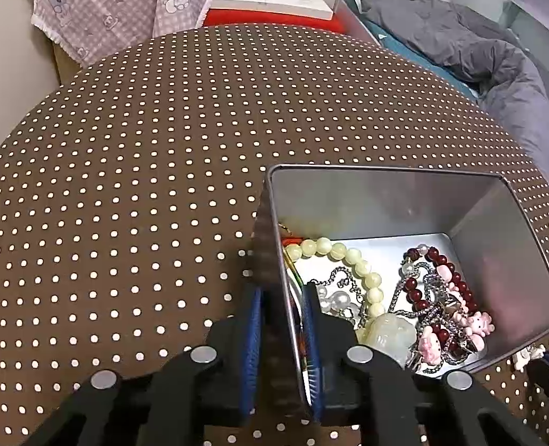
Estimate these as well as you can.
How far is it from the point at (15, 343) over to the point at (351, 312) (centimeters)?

Best guess: 18.0 centimetres.

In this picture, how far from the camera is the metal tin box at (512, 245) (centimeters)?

Roughly 14.8 centimetres.

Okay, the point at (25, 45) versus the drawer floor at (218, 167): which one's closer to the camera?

No drawer floor in view, so I can't say.

